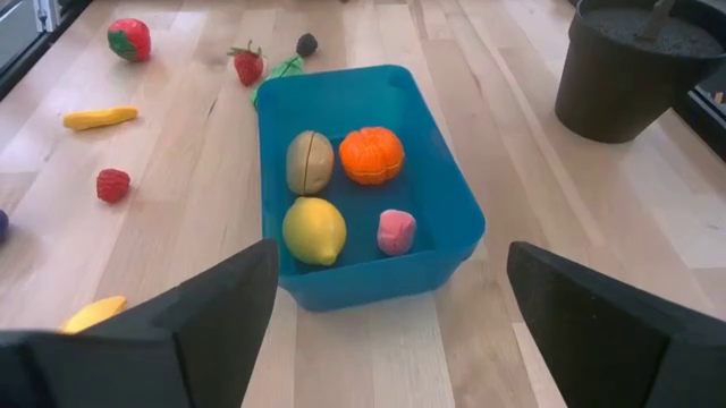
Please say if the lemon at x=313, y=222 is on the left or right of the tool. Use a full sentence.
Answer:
Relative to the end effector, the lemon at x=313, y=222 falls on the left.
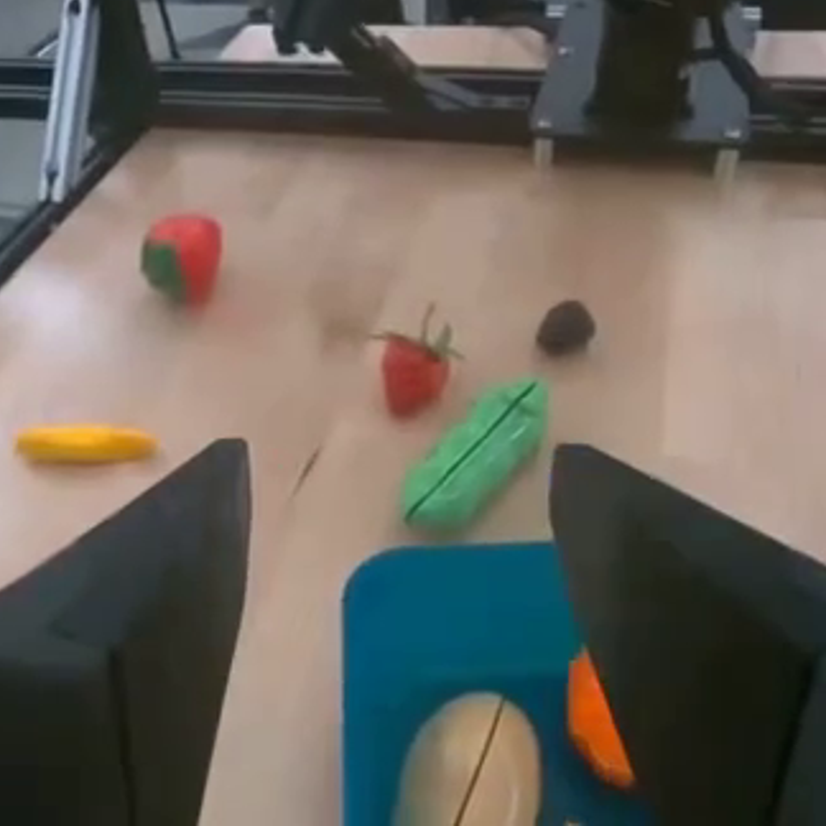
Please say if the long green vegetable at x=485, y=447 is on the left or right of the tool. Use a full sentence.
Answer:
Relative to the end effector, the long green vegetable at x=485, y=447 falls on the right.
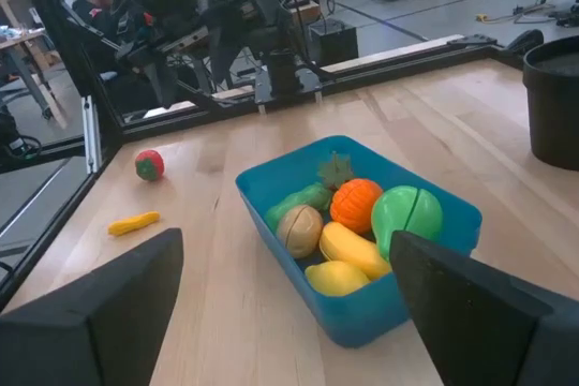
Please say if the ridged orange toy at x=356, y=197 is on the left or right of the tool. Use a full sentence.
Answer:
Relative to the end effector, the ridged orange toy at x=356, y=197 falls on the right.
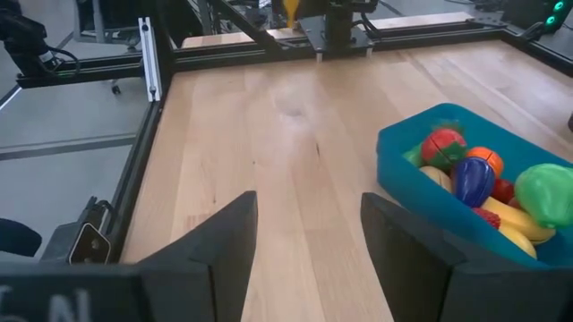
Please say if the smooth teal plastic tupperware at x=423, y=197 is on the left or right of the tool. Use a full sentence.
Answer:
Relative to the end effector, the smooth teal plastic tupperware at x=423, y=197 falls on the right.
